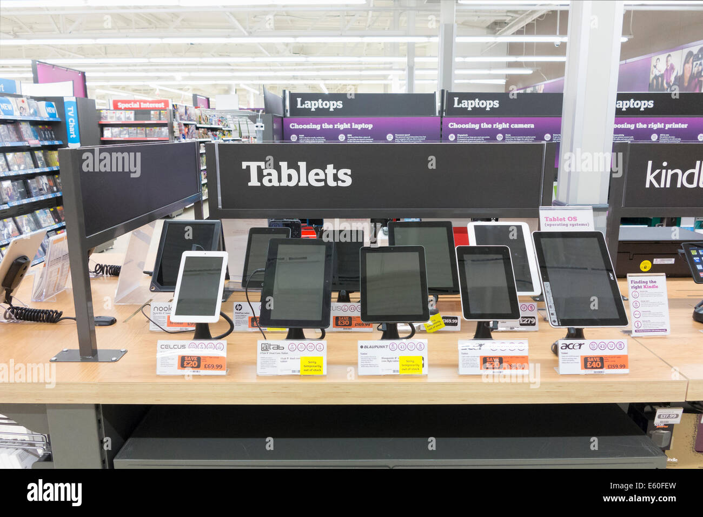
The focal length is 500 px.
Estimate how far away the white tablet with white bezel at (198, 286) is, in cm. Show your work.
Opposite edges: (204, 251), (193, 323)
Real size ≈ 23.2 cm
Apparent size = √((204 - 193)² + (323 - 251)²) = 73 px
Distance from the camera = focal length · real size / apparent size = 500 · 23.2 / 73 = 158.9 cm
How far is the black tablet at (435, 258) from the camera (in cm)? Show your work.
Opposite edges: (429, 221), (429, 294)
Real size ≈ 27.8 cm
Apparent size = 294 - 221 = 73 px
Distance from the camera = focal length · real size / apparent size = 500 · 27.8 / 73 = 190.4 cm
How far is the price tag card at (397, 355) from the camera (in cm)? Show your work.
Opposite edges: (357, 357), (427, 356)
Real size ≈ 19.9 cm
Apparent size = √((427 - 357)² + (357 - 356)²) = 70 px
Distance from the camera = focal length · real size / apparent size = 500 · 19.9 / 70 = 142.1 cm
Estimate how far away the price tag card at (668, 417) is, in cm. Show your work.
Opposite edges: (654, 416), (682, 416)
Real size ≈ 8.5 cm
Apparent size = 682 - 654 = 28 px
Distance from the camera = focal length · real size / apparent size = 500 · 8.5 / 28 = 151.8 cm
